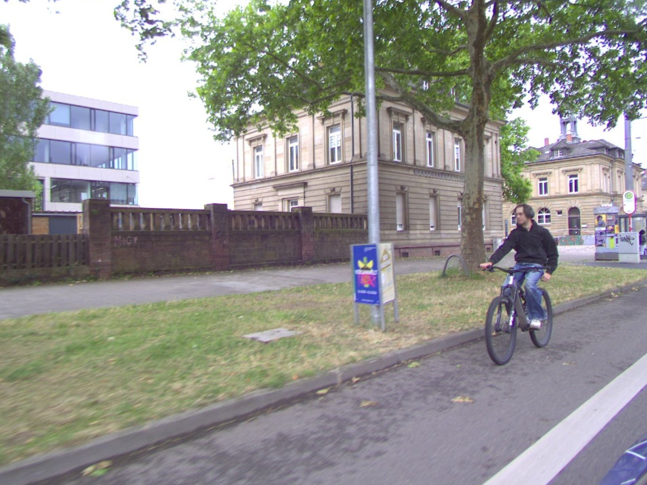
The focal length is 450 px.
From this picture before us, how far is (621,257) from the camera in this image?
25528 millimetres

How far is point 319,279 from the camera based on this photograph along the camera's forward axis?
14.6 metres

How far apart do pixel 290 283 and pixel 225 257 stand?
5.13 metres

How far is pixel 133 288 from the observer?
1216 centimetres

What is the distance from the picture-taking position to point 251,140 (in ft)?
105

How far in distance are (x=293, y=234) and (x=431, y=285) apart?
8937mm

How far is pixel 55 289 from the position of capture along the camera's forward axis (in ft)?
38.8

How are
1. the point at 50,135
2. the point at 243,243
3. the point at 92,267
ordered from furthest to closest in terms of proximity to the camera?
1. the point at 50,135
2. the point at 243,243
3. the point at 92,267

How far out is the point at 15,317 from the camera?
7879 millimetres

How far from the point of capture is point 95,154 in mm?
50884

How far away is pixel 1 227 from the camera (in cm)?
1313

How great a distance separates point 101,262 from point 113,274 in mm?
551

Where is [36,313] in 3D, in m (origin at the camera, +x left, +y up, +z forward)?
(5.45, -1.31, 8.17)

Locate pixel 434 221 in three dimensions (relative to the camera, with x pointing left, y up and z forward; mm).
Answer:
(-6914, 1315, 29408)

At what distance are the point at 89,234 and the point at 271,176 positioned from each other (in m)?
17.3

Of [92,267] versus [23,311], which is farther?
[92,267]

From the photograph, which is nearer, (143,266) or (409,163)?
(143,266)

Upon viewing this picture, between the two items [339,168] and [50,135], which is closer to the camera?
[339,168]

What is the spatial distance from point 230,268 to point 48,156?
1785 inches

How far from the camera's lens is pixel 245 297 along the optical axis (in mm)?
10546

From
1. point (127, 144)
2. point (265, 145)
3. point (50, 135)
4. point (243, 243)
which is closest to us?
point (243, 243)

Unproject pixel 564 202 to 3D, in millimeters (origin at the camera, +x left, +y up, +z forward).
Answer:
(-29154, 4696, 58612)

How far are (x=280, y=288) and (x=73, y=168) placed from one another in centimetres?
4165
